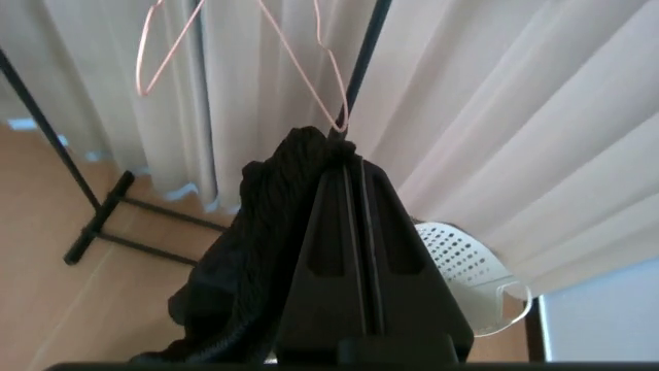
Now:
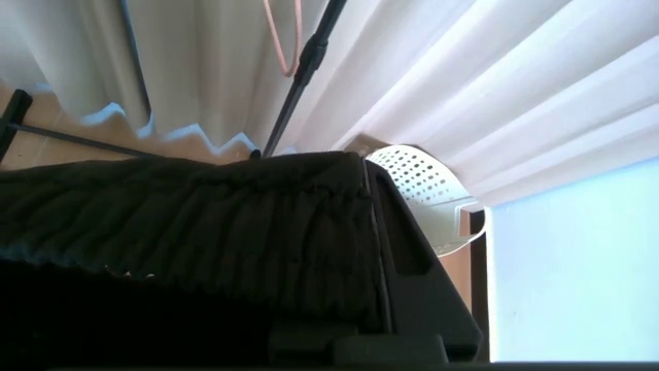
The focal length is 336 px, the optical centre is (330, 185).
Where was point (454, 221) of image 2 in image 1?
[496, 302]
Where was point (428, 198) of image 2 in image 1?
[470, 278]
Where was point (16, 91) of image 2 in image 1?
[126, 171]
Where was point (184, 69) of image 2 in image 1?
[249, 154]
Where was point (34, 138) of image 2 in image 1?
[129, 208]
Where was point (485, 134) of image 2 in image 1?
[516, 211]
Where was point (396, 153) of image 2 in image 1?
[433, 230]
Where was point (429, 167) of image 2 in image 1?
[467, 245]
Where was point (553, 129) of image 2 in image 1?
[584, 206]
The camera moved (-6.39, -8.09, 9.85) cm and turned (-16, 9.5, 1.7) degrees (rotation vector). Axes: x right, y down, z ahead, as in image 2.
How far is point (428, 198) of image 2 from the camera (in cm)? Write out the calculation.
In image 1: (470, 278)
Lens distortion: small
Without the rotation = (470, 278) rotated by (16, -9.5, -1.7) degrees = (406, 176)
Disparity in x = 406 - 428 = -22 px
Pixels from centre = 406 - 330 = 76 px
Depth = (focal length * move right - pixels from centre * move ahead) / disparity = (336 * (-6.39) - 76 * 9.85) / (-22) = (-2147.04 - 748.6) / (-22) = -2895.64 / (-22) = 131.6 cm
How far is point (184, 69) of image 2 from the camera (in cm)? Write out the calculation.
In image 1: (249, 154)
Lens distortion: small
Without the rotation = (249, 154) rotated by (16, -9.5, -1.7) degrees = (176, 53)
Disparity in y = 53 - 69 = -16 px
Pixels from centre = 53 - 185 = -132 px
Depth = (focal length * move down - pixels from centre * move ahead) / disparity = (336 * (-8.09) - (-132) * 9.85) / (-16) = (-2718.24 - (-1300.2)) / (-16) = -1418.04 / (-16) = 88.6 cm
